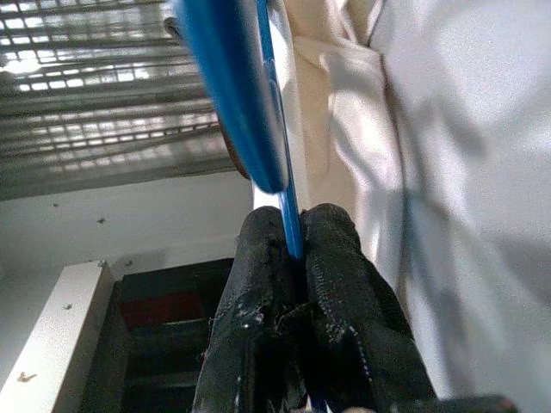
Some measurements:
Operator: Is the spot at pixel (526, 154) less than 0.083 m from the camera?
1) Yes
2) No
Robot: 2)
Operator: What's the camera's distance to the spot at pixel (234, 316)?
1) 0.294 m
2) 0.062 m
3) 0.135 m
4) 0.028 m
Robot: 2)
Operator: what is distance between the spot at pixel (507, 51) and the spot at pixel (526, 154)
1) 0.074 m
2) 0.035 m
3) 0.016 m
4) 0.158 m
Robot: 2)
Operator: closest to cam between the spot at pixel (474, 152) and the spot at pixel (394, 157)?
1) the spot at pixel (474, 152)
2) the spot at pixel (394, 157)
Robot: 1)
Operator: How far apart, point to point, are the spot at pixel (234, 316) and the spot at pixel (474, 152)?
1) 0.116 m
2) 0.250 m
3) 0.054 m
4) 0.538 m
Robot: 1)
